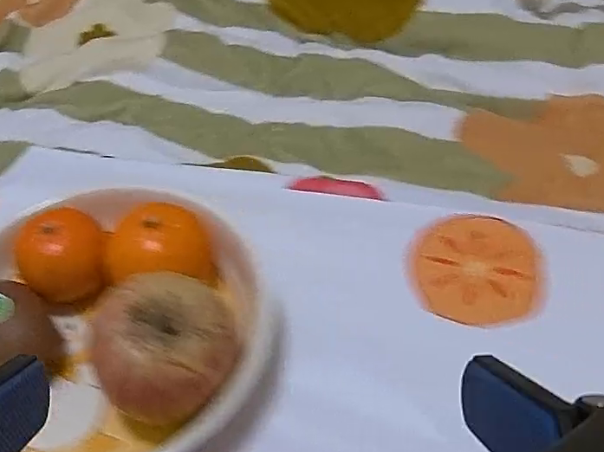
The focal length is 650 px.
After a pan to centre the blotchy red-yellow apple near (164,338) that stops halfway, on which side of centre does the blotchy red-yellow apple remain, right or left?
left
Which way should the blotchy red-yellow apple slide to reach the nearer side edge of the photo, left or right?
left
